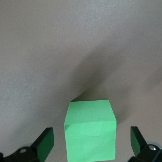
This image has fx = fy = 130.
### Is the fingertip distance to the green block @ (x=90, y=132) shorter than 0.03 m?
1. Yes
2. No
1

